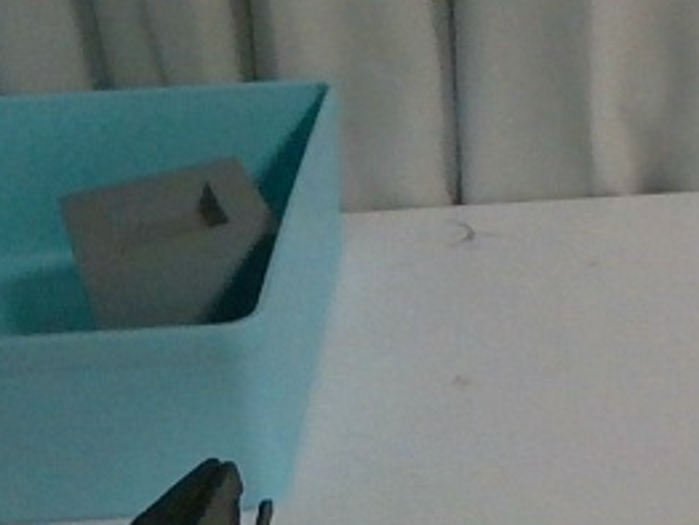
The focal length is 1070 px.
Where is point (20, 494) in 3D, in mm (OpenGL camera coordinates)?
(-135, -97, -478)

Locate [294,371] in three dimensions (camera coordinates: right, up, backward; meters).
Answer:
(-0.022, -0.048, -0.484)

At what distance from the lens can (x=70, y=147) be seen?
63.7cm

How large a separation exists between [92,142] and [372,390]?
8.93 inches

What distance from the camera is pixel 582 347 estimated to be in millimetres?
539

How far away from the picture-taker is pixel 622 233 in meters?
0.624

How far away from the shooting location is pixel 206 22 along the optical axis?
24.02 inches

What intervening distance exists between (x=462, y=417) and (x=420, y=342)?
0.208 feet

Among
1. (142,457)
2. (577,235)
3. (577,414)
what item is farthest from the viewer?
(577,235)

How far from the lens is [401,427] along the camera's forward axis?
508mm

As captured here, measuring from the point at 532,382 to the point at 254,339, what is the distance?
0.164 m

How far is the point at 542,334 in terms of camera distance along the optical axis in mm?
552

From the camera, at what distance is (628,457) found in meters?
0.468

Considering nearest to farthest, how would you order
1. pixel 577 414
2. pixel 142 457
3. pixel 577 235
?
pixel 142 457
pixel 577 414
pixel 577 235

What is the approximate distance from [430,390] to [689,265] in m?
0.175

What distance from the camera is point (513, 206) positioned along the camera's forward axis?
667mm

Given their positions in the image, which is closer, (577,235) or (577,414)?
(577,414)

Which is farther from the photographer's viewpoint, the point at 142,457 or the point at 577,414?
the point at 577,414

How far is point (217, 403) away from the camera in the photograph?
17.12 inches

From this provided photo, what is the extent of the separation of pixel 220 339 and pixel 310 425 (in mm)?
117

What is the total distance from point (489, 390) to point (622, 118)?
21.4 cm

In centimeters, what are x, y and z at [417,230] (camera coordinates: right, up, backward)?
(4.3, 2.0, -65.5)
